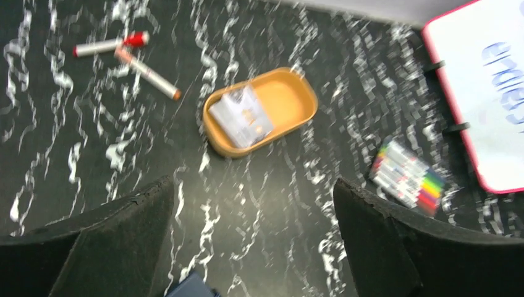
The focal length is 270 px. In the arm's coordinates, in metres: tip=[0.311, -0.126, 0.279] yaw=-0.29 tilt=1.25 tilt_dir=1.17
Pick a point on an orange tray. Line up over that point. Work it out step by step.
Orange tray: at (282, 89)
Where the gripper would land: (201, 223)
Offset right in the picture: about 0.128 m
Offset up in the picture: about 0.236 m
Picture right, in the arm's axes = (cos(yaw), sin(yaw)) = (cos(-0.29), sin(-0.29)) = (0.958, -0.286)
Picture up, in the arm's axes = (-sin(yaw), cos(yaw)) = (0.286, 0.958)
Move = offset right * picture right + offset up * picture up = 0.128 * (0.958, -0.286) + 0.236 * (0.286, 0.958) = (0.190, 0.189) m
Target = tip + move = (0.311, -0.126) + (0.190, 0.189) = (0.501, 0.063) m
Distance to move = sqrt(0.190^2 + 0.189^2) = 0.268 m
Lined up before moving (within 0.02 m)? 0.268 >= 0.02, so no
